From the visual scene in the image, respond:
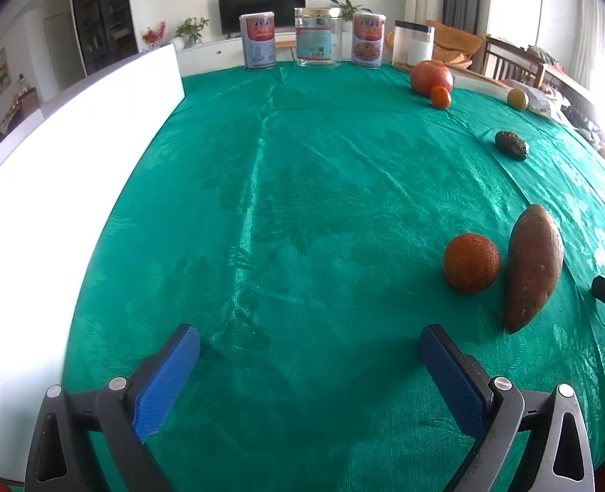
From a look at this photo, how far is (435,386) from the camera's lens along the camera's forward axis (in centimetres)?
9.3

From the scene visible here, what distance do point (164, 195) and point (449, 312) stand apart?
0.207 m

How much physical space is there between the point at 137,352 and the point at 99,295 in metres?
0.053

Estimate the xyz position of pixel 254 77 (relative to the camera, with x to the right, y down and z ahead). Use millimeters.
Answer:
(-83, -288, 381)

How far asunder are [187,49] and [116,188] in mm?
2804

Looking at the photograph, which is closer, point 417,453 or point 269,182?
point 417,453

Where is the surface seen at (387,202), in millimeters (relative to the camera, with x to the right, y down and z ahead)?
(56, -29, 168)

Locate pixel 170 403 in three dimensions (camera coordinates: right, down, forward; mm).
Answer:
(-49, 57, 75)

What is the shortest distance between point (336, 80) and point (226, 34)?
268.1 centimetres

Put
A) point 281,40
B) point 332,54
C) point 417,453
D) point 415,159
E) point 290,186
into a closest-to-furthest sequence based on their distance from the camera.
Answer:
1. point 417,453
2. point 290,186
3. point 415,159
4. point 332,54
5. point 281,40

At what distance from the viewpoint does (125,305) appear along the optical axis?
123 mm

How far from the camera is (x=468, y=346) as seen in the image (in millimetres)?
103

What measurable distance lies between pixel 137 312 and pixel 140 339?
0.016 m

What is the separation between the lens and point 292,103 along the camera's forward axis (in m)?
0.285

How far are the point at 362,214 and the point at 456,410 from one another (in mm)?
122

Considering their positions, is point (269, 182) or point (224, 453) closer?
point (224, 453)

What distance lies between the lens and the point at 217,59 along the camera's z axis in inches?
81.71

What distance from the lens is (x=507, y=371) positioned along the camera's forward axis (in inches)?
3.59

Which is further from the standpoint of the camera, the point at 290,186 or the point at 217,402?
the point at 290,186

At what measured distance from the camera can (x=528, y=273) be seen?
99mm

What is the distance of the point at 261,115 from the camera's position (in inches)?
10.37

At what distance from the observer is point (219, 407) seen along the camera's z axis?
0.092 meters

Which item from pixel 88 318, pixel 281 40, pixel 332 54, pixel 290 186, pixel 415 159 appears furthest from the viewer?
pixel 281 40
